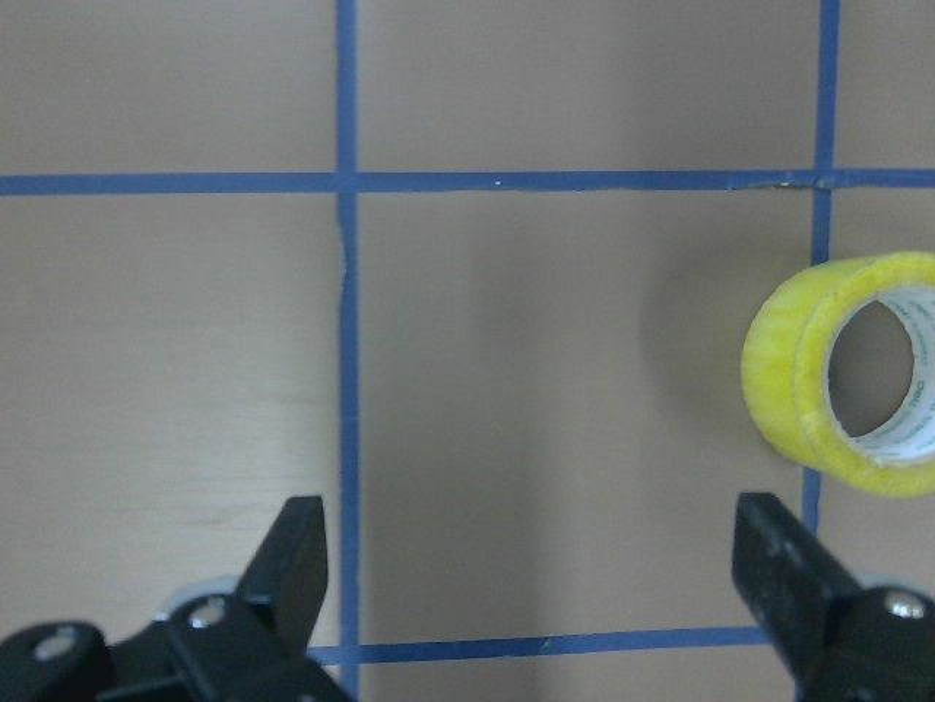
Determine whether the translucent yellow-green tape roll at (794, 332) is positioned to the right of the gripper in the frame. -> Yep
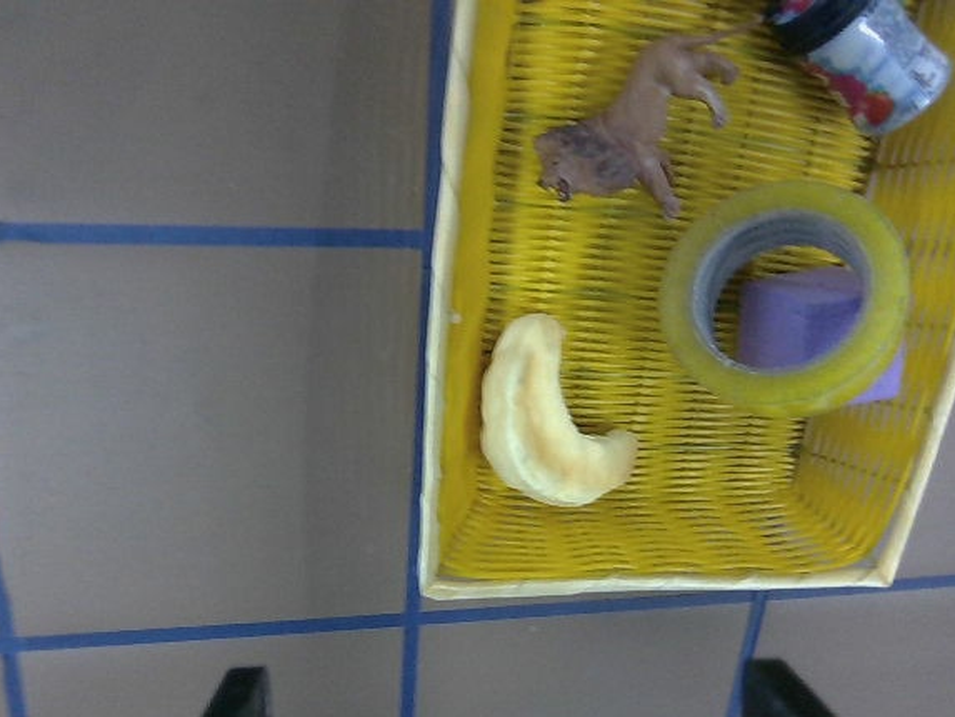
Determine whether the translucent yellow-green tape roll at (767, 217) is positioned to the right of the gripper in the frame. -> Yep
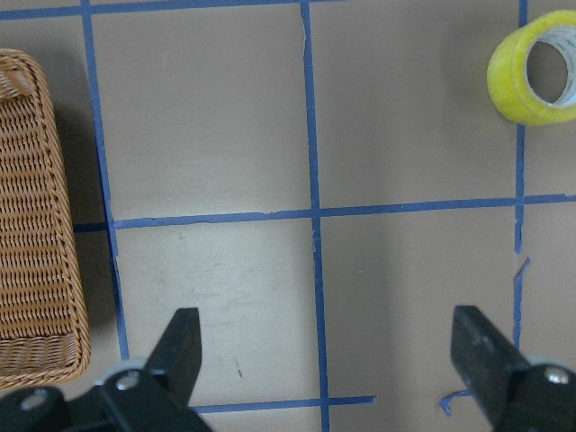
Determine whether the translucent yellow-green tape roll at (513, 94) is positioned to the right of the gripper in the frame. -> Yep
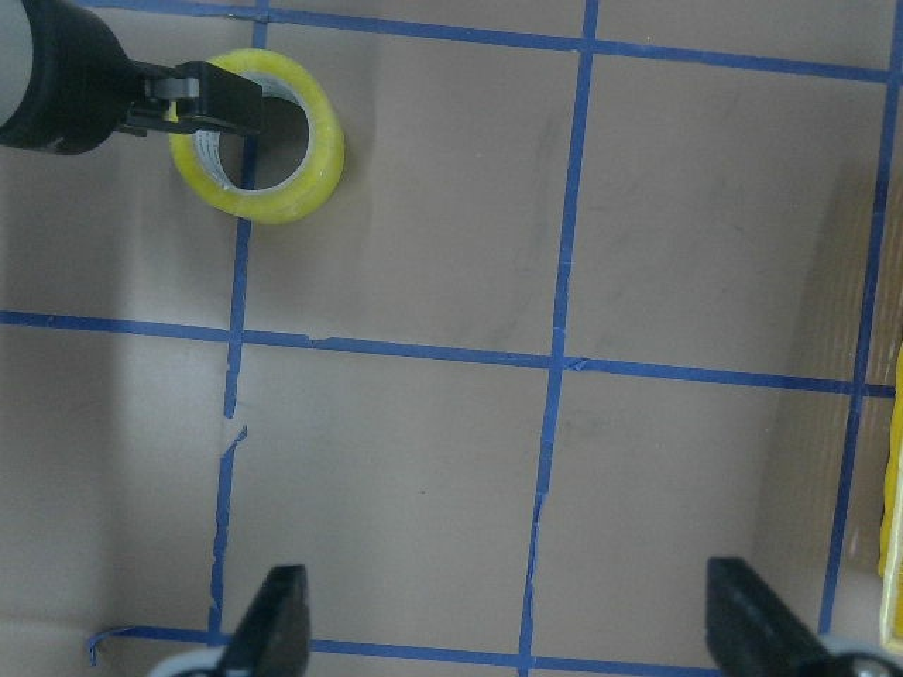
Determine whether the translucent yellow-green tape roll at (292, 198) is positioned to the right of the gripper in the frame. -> Nope
